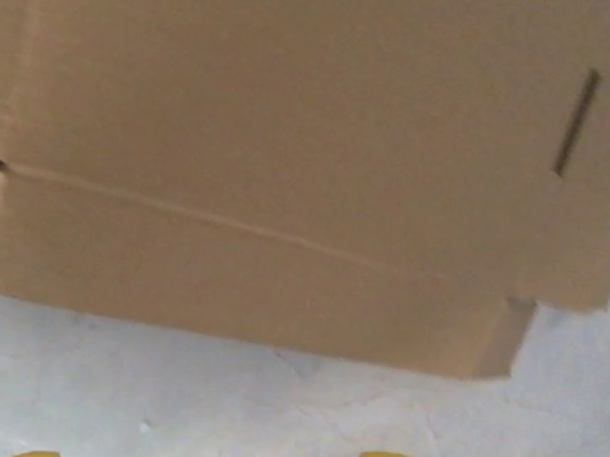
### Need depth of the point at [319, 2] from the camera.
Approx. 8.0 inches.

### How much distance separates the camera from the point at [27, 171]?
Approx. 6.8 inches.

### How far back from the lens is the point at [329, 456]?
Approx. 10.8 inches.

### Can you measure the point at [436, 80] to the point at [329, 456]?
Approx. 6.1 inches.

